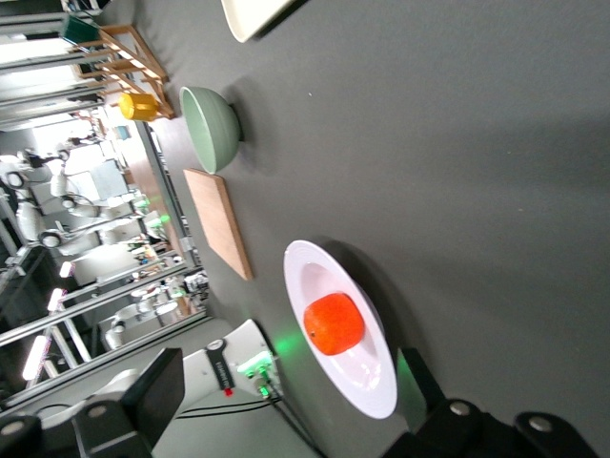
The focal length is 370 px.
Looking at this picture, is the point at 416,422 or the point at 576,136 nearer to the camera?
the point at 416,422

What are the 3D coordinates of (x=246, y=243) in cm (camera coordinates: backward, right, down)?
(-76.8, -12.9, 2.8)

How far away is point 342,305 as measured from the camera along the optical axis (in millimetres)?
404

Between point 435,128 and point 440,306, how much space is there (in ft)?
0.475

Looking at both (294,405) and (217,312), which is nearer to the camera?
(294,405)

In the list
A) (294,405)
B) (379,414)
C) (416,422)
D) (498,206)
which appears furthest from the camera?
(294,405)

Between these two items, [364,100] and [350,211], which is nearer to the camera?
[364,100]

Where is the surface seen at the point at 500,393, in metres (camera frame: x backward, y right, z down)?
(-0.275, 0.145, 0.123)

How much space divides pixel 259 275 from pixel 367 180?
1.584 feet

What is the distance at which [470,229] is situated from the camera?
0.247 meters

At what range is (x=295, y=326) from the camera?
0.679 m

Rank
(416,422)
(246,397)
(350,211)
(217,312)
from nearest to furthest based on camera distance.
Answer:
(416,422) < (350,211) < (246,397) < (217,312)

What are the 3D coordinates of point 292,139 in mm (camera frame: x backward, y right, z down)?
(-424, -19, -104)

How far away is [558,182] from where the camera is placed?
18.7 centimetres

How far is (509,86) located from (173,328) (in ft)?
5.180

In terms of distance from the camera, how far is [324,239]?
1.453ft

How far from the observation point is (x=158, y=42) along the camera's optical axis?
0.814m

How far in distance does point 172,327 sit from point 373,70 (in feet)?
4.930

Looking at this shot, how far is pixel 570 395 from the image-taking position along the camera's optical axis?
22.5 cm

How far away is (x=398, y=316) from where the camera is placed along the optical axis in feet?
1.184

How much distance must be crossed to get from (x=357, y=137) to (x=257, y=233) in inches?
15.27

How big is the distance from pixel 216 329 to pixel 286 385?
61.2 centimetres

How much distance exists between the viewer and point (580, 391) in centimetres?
21.7
